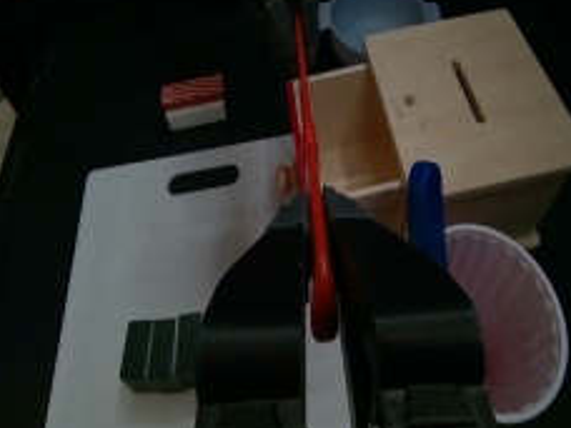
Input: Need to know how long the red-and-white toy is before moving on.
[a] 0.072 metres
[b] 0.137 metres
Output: [a] 0.072 metres
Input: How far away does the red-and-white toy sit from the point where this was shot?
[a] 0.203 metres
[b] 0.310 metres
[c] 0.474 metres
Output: [c] 0.474 metres
